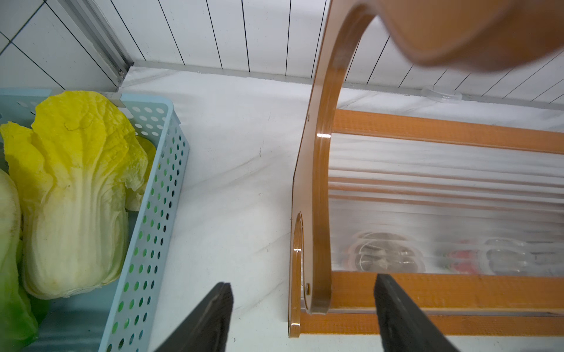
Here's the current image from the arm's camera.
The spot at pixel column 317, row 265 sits 105 millimeters from the camera.
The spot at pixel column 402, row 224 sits 308 millimeters from the camera.
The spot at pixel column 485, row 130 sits 198 millimeters from the camera.
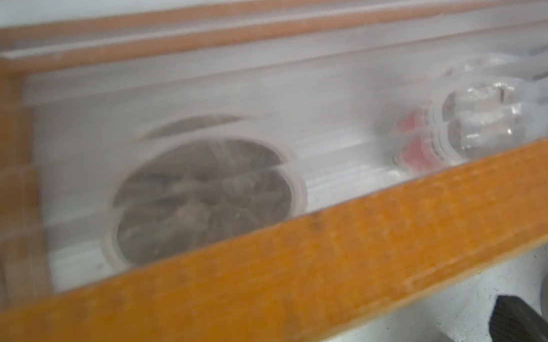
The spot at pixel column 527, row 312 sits 83 millimeters from the camera.
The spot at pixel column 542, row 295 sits 249 millimeters from the camera.
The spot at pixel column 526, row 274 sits 250 millimeters from the camera.
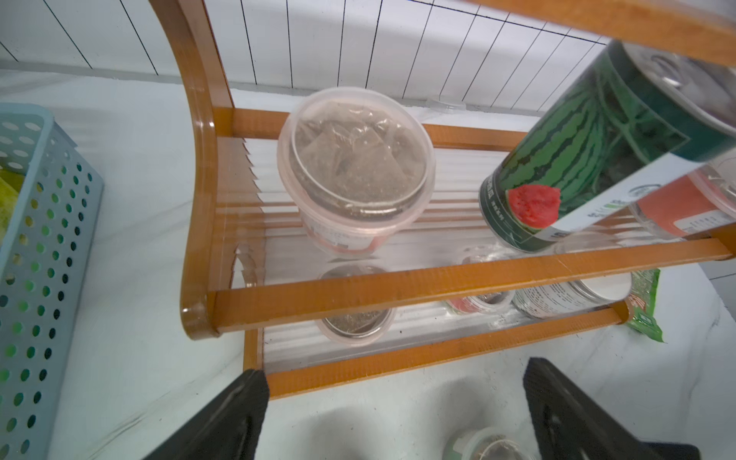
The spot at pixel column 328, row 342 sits 282 millimeters from the camera.
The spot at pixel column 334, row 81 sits 429 millimeters from the camera.
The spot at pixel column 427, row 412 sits 282 millimeters from the camera.
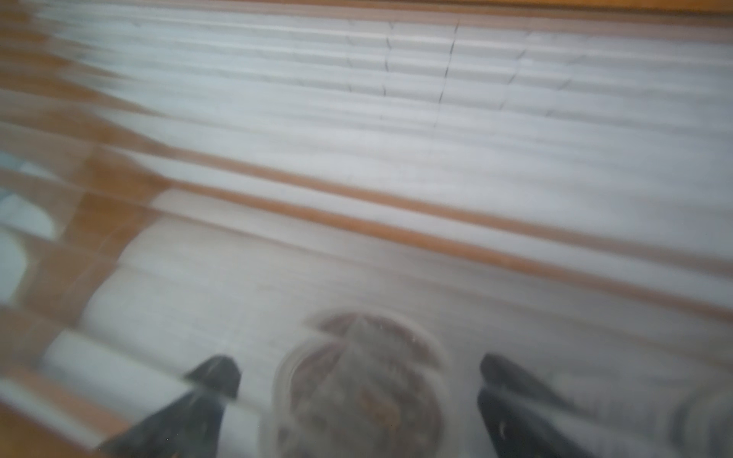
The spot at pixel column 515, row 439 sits 82 millimeters from the camera.
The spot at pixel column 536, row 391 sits 156 millimeters from the camera.
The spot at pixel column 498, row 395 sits 85 millimeters from the camera.
